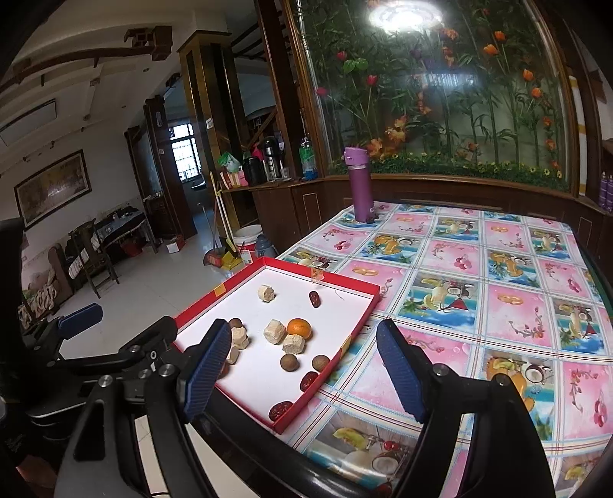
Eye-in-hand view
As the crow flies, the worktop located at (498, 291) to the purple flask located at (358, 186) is 0.460 m.
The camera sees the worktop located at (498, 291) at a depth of 0.301 m.
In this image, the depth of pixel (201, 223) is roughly 3.830 m.
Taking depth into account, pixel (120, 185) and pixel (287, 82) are 4.148 m apart.
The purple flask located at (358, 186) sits 0.634 m from the camera.
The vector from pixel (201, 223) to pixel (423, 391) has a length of 4.235 m.
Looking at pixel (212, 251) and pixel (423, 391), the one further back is pixel (212, 251).
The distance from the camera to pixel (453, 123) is 1.001 m.
